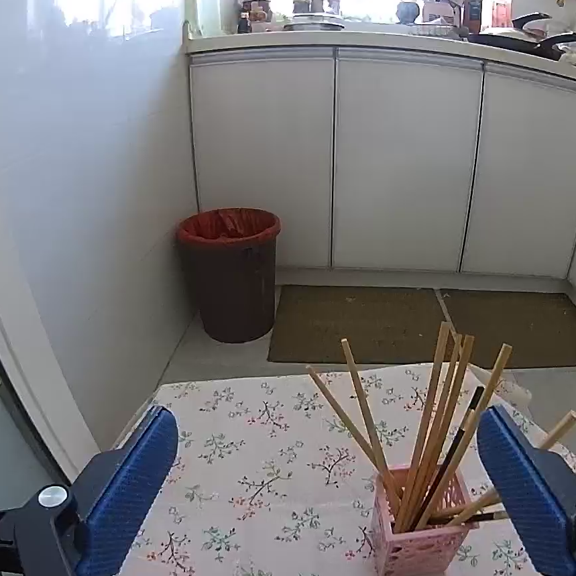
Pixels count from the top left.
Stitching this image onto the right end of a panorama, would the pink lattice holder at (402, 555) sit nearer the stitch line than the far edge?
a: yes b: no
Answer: b
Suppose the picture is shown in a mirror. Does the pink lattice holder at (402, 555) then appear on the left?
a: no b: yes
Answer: b
